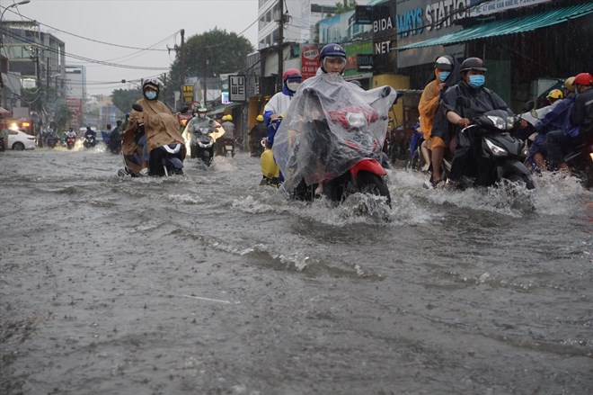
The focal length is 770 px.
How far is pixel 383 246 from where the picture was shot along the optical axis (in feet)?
17.7

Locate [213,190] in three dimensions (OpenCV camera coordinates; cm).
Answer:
(-112, -10, 1038)

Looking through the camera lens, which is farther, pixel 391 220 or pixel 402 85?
pixel 402 85

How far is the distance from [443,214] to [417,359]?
4.45 meters

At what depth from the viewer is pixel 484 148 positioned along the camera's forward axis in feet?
24.8

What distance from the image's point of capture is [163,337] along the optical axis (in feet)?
10.5

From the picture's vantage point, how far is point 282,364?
286cm

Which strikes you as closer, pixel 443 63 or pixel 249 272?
pixel 249 272

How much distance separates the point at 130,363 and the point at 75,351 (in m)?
0.30

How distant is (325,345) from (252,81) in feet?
147

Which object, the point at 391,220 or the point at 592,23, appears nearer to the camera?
the point at 391,220

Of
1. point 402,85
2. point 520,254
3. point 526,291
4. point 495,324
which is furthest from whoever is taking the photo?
point 402,85

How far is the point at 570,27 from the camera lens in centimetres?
1530

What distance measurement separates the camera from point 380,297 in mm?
3893

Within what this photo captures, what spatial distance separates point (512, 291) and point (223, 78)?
188 feet

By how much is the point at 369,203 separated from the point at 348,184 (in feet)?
1.36

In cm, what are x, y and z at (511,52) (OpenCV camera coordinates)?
(498, -335, 1791)

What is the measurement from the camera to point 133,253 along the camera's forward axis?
5297 millimetres

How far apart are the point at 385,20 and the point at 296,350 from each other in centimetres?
2537

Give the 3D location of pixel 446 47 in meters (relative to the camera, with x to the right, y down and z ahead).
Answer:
(3.83, -3.81, 19.66)

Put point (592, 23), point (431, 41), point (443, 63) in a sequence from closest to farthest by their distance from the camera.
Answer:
point (443, 63), point (592, 23), point (431, 41)

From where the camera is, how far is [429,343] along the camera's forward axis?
3133 mm

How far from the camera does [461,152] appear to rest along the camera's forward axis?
26.8 ft
